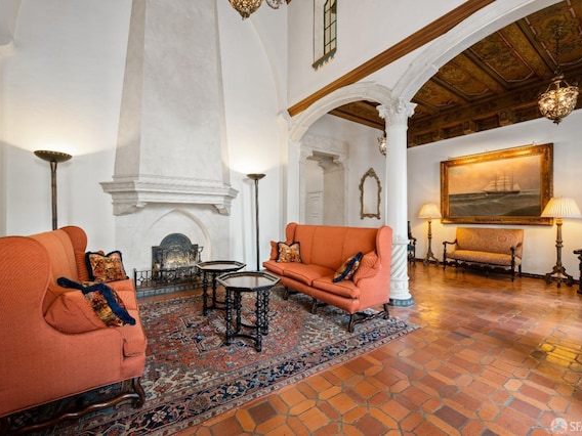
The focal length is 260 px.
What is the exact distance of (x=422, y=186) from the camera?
7.13 metres

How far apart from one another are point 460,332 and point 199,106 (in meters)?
5.16

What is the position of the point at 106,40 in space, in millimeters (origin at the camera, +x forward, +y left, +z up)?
(4275, 3050, 2933)

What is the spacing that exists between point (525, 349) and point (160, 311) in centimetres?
403

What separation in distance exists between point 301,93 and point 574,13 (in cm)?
409

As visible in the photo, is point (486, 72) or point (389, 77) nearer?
point (389, 77)

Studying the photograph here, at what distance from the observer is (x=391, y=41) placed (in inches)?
143

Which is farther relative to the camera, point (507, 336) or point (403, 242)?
point (403, 242)

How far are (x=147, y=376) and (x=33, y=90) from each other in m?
4.44

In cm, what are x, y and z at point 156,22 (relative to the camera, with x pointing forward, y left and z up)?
(433, 225, 328)

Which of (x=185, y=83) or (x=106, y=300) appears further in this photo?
(x=185, y=83)

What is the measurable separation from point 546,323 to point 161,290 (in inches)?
206

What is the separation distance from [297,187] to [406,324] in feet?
12.7

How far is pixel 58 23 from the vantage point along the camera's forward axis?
12.9 ft

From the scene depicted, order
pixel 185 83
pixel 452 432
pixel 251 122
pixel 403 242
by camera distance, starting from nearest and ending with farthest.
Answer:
pixel 452 432 < pixel 403 242 < pixel 185 83 < pixel 251 122

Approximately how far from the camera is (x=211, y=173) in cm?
480

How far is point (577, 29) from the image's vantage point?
141 inches

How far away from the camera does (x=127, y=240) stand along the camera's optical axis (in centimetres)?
440

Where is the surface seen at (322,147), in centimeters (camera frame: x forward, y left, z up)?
(671, -81, 182)

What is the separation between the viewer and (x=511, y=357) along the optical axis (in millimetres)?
2292

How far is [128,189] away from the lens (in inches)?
162

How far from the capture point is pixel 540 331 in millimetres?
2826

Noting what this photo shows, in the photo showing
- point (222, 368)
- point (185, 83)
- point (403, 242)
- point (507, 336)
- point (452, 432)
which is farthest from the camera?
point (185, 83)
